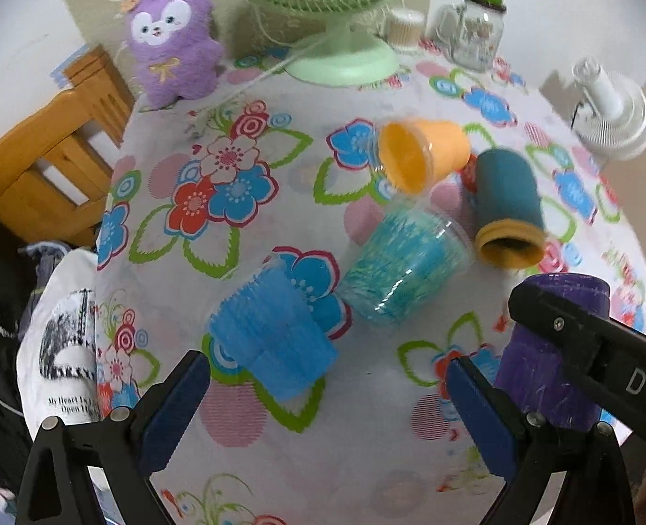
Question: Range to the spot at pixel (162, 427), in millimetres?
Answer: around 69 mm

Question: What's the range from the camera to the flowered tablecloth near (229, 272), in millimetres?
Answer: around 242 mm

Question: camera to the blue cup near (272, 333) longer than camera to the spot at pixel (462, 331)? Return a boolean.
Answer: false

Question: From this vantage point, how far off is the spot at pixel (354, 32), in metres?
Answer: around 0.370 m

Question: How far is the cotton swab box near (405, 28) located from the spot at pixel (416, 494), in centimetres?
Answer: around 59.0 cm

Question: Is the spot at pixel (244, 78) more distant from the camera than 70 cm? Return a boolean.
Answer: false

